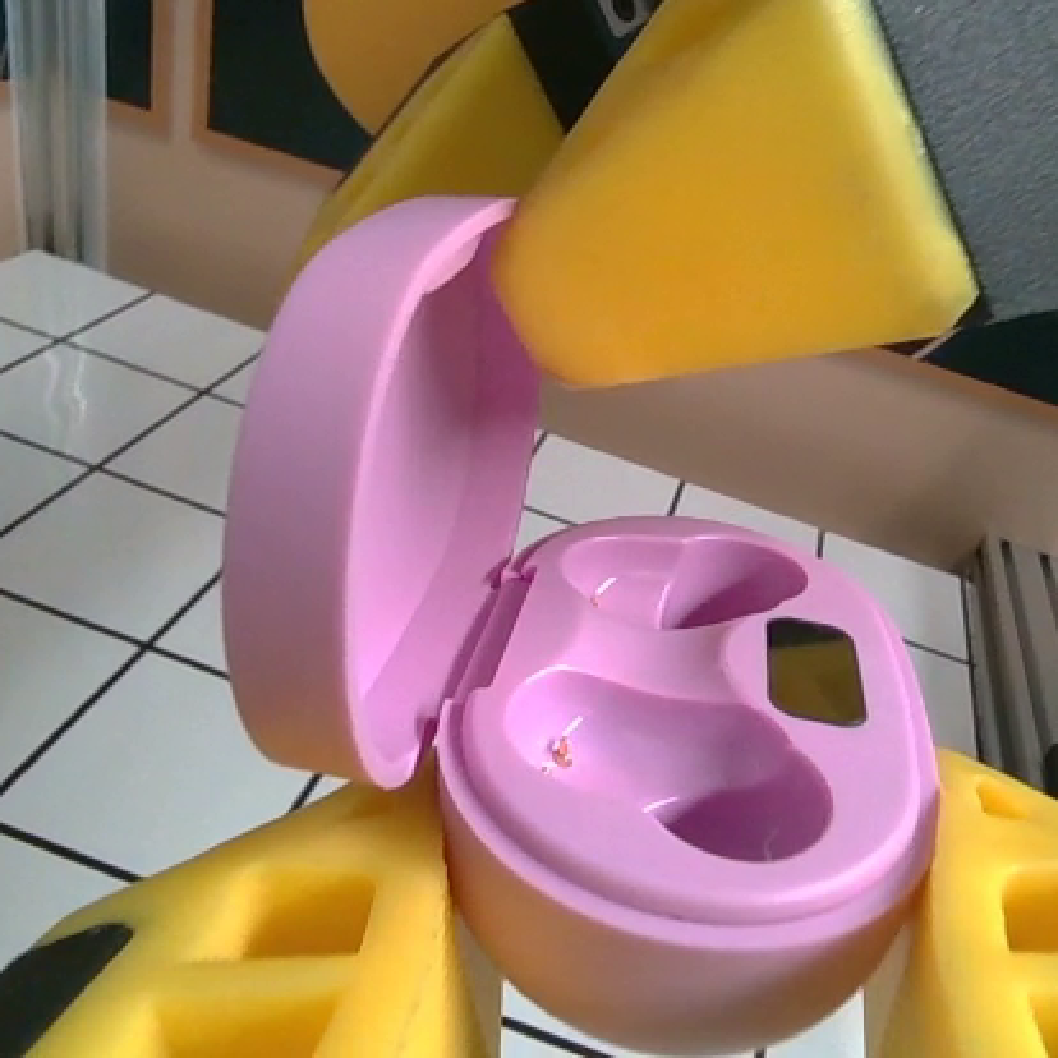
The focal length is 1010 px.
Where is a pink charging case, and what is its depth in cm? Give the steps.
Pixel: (691, 854)
Edges: (266, 344), (855, 990)
Span in pixels = √((855 − 266)² + (990 − 344)²) = 874 px
Real span ≈ 5.9 cm
Distance = focal length × real span / span in pixels = 1010 × 5.9 / 874 = 6.8 cm
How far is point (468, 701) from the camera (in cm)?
8.0
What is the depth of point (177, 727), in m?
0.42
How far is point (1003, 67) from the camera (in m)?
0.09
